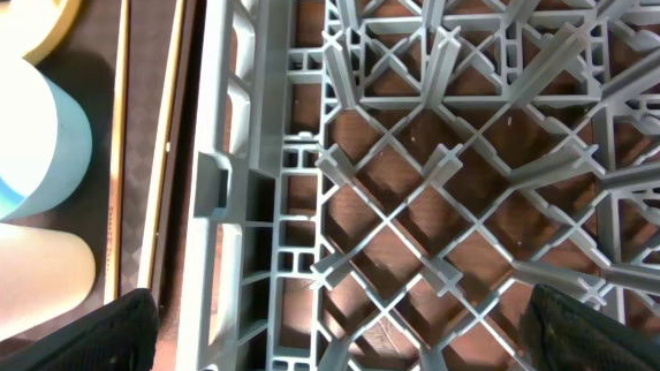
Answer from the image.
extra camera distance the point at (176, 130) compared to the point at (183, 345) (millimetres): 118
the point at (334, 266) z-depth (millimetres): 168
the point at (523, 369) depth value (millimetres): 210
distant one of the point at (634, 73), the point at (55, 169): point at (55, 169)
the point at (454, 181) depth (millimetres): 244
